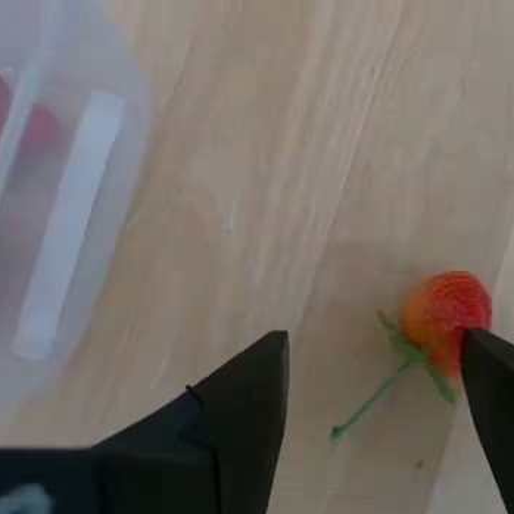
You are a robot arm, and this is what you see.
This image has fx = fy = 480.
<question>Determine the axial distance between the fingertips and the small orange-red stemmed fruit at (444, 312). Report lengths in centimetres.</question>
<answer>1.6 centimetres.</answer>
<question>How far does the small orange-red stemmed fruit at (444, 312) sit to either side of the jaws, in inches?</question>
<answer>0.8 inches right.</answer>
